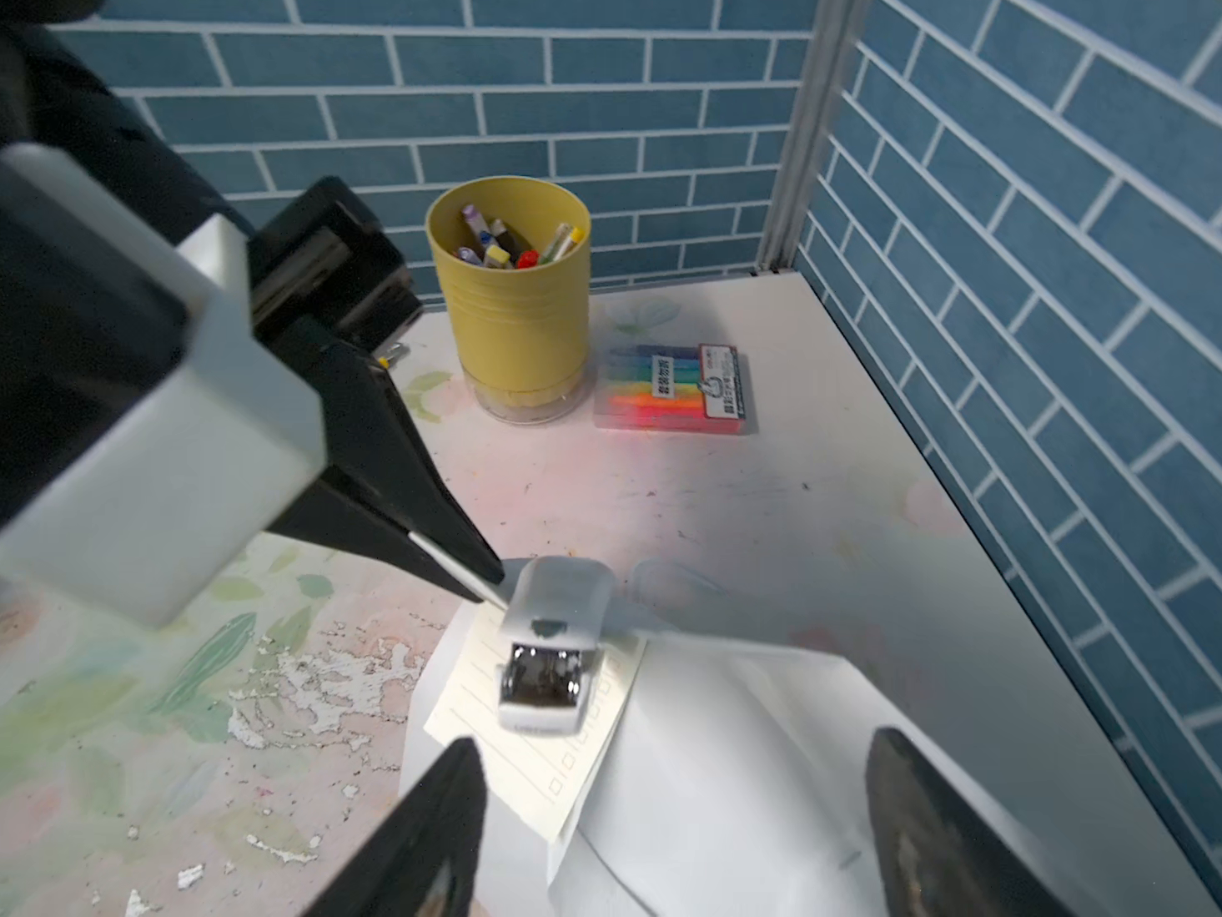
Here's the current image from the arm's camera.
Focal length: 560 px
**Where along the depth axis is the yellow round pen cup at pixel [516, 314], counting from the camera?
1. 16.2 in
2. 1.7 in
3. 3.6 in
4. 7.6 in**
1

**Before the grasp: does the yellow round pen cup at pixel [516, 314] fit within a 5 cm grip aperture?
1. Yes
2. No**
2

